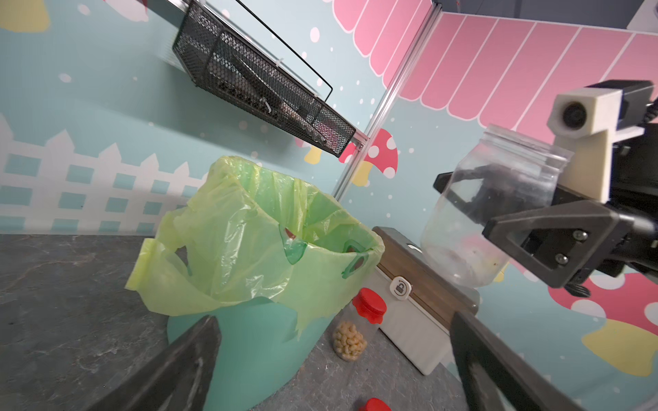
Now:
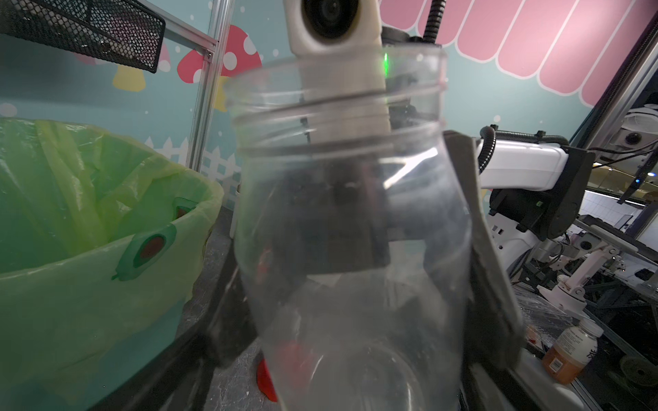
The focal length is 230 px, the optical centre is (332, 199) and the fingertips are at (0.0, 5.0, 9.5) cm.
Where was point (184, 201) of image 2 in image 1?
[355, 243]
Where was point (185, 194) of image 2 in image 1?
[357, 239]
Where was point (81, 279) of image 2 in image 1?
[337, 267]
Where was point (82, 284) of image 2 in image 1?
[335, 270]
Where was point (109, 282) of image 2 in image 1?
[340, 275]
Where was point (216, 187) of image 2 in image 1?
[378, 239]
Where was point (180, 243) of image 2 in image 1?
[364, 268]
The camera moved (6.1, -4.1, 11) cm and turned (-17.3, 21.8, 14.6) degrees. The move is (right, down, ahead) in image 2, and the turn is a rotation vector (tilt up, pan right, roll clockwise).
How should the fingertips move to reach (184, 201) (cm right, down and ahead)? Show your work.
Match in image 1: (355, 243)
Lens distortion: small
Corrected for the turn = (355, 243) rotated by (17.3, -21.8, -14.6) degrees = (268, 177)
Shift in x = 268 - 184 = 84 px
Pixels from centre = 268 - 332 = -64 px
Depth = (focal length × move right - pixels from centre × move ahead) / shift = (230 × 6.1 - (-64) × 11) / 84 = (1403 - (-704)) / 84 = 2107 / 84 = 25.1 cm
Right of the camera = (x - centre x) × depth / focal length = (184 - 332) × 25.1 / 230 = -16.2 cm
Down from the camera = (y - centre y) × depth / focal length = (201 - 199) × 25.1 / 230 = 0.2 cm
From the fingertips = (right, down, depth) - fingertips = (-16.2, 0.2, 25.1) - (0.0, 5.0, 9.5) = (-16.2, -4.8, 15.6) cm
If I closed now, would that point be between the fingertips? no
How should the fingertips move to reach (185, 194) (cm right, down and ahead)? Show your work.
Match in image 1: (357, 239)
Lens distortion: small
Corrected for the turn = (357, 239) rotated by (17.3, -21.8, -14.6) degrees = (269, 173)
Shift in x = 269 - 185 = 84 px
Pixels from centre = 269 - 332 = -63 px
Depth = (focal length × move right - pixels from centre × move ahead) / shift = (230 × 6.1 - (-63) × 11) / 84 = (1403 - (-693)) / 84 = 2096 / 84 = 25.0 cm
Right of the camera = (x - centre x) × depth / focal length = (185 - 332) × 25.0 / 230 = -16.0 cm
Down from the camera = (y - centre y) × depth / focal length = (194 - 199) × 25.0 / 230 = -0.5 cm
From the fingertips = (right, down, depth) - fingertips = (-16.0, -0.5, 25.0) - (0.0, 5.0, 9.5) = (-16.0, -5.5, 15.5) cm
If I closed now, would that point be between the fingertips? no
